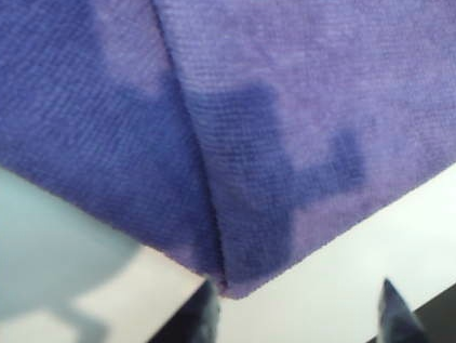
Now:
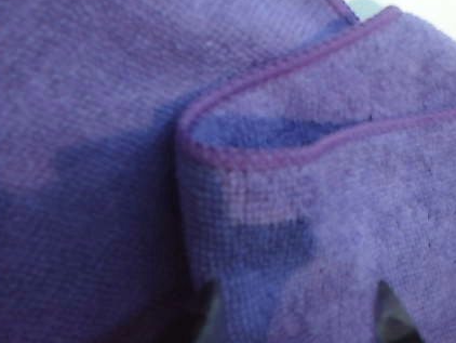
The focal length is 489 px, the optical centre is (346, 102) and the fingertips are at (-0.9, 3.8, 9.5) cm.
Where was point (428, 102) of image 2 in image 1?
out of view
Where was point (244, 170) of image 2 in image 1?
out of view
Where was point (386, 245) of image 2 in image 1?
[365, 18]
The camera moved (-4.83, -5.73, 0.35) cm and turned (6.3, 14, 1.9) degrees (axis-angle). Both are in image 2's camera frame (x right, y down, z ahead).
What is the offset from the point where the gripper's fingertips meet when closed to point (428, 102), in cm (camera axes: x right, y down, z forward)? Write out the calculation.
Same point in image 1: out of view, so can't triangulate
Depth ≈ 16.2 cm
Right of the camera = (x − centre x) × depth / focal length = (428 − 346) × 16.2 / 489 = 2.7 cm
Down from the camera = (y − centre y) × depth / focal length = (102 − 102) × 16.2 / 489 = 0.0 cm
From the fingertips = (right, down, depth) − fingertips = (2.7, 0.0, 16.2) − (-0.9, 3.8, 9.5) = (3.6, -3.8, 6.7) cm
Is that point where the fingertips would close? no
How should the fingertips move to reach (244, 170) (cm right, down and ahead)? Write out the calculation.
Same point in image 1: out of view, so can't triangulate
Depth ≈ 10.5 cm
Right of the camera = (x − centre x) × depth / focal length = (244 − 346) × 10.5 / 489 = -2.2 cm
Down from the camera = (y − centre y) × depth / focal length = (170 − 102) × 10.5 / 489 = 1.5 cm
From the fingertips = (right, down, depth) − fingertips = (-2.2, 1.5, 10.5) − (-0.9, 3.8, 9.5) = (-1.3, -2.3, 1.0) cm
Is that point where the fingertips would close? no
